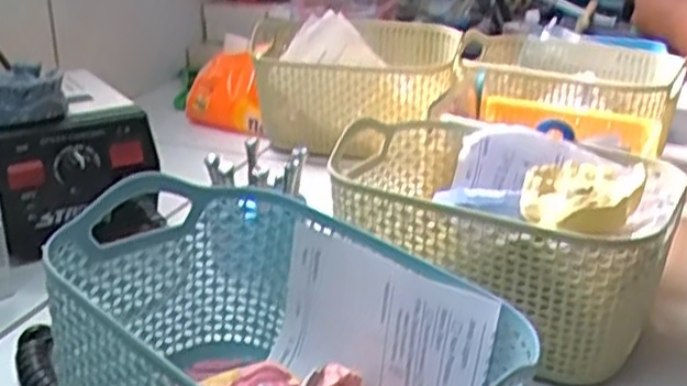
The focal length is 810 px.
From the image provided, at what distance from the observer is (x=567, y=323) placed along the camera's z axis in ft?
1.165

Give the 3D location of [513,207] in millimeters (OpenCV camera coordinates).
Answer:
(85, 7, 405)

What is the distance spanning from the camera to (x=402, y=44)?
67.9 cm

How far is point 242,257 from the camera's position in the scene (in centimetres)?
36.5

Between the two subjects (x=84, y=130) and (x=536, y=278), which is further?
(x=84, y=130)

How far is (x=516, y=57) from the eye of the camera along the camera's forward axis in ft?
2.364

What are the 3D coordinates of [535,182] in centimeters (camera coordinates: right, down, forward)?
(8.9, -0.5, 37.6)

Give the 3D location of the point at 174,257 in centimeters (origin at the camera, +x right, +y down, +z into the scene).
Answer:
(-7.3, 2.8, 34.6)

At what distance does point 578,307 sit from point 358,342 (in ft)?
0.321

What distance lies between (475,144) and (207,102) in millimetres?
320

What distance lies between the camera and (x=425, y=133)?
472mm

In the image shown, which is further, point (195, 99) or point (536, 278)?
point (195, 99)

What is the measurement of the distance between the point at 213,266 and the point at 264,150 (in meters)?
0.298

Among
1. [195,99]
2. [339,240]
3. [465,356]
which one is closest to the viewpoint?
[465,356]

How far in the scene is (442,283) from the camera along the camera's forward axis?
301 millimetres

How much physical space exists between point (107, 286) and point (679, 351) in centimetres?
27.9

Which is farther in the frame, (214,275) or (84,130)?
(84,130)

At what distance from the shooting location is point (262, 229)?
0.359 m

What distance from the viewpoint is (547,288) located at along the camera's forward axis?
35.2 cm

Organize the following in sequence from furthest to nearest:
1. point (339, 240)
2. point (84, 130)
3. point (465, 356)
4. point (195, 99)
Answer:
point (195, 99) > point (84, 130) > point (339, 240) > point (465, 356)

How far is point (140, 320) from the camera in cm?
34.0

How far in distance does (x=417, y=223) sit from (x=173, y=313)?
0.386ft

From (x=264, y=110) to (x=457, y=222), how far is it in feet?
1.055
